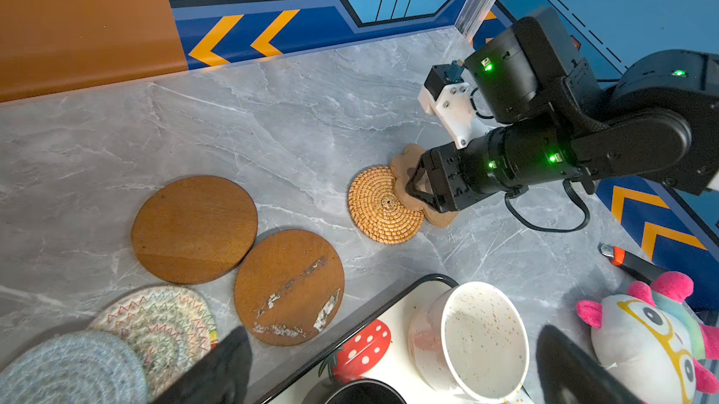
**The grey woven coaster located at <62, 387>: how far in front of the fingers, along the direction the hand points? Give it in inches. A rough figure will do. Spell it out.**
Three inches.

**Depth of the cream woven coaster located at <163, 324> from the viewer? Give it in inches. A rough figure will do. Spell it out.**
Ten inches.

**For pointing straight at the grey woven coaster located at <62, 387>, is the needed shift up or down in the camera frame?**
Down.

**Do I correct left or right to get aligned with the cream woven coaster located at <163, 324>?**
Left.

